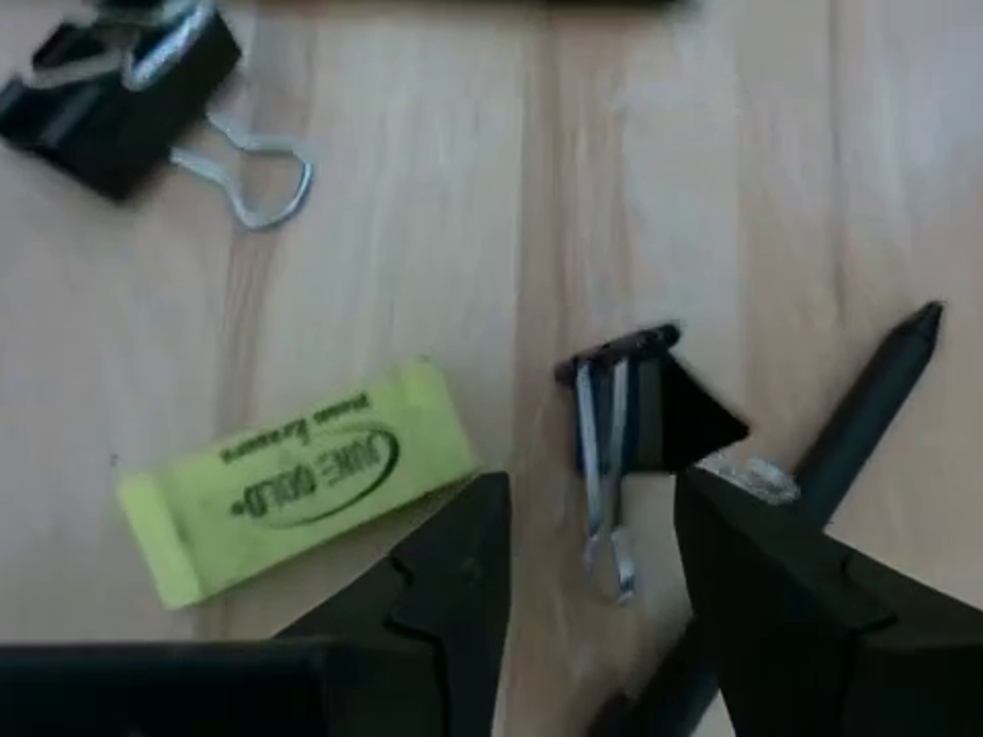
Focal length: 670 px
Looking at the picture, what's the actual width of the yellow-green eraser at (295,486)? ~1.8 cm
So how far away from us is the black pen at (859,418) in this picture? ~12.6 cm
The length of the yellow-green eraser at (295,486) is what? ~4.7 cm
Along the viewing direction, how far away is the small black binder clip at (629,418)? ~9.7 cm
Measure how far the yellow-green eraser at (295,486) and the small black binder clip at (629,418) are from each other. ~4.9 cm
